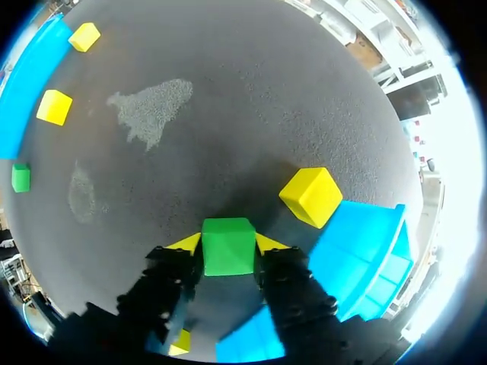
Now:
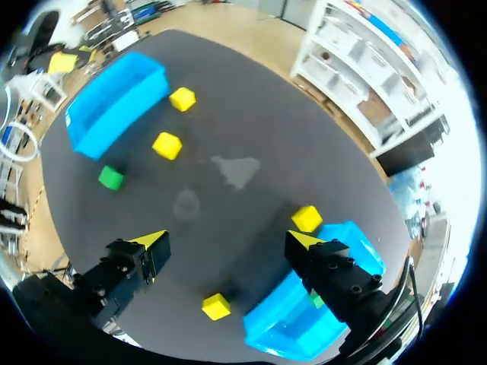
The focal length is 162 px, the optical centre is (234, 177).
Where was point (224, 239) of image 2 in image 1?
[144, 249]
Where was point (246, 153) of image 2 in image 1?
[165, 74]
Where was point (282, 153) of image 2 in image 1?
[241, 62]
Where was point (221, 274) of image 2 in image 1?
hidden
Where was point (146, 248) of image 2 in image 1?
on the gripper
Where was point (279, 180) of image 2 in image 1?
[238, 113]
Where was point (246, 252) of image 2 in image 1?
hidden
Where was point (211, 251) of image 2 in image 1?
[133, 268]
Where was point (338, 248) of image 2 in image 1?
on the gripper
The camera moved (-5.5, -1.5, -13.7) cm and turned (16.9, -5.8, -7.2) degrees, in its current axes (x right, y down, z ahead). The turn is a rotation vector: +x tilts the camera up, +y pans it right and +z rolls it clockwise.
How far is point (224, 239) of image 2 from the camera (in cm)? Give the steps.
In image 1: (144, 249)
Lens distortion: too large to triangulate
Estimated depth: about 22.7 cm
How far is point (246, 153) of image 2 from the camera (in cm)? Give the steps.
In image 1: (165, 74)
Lens distortion: too large to triangulate
Estimated depth: about 26.1 cm
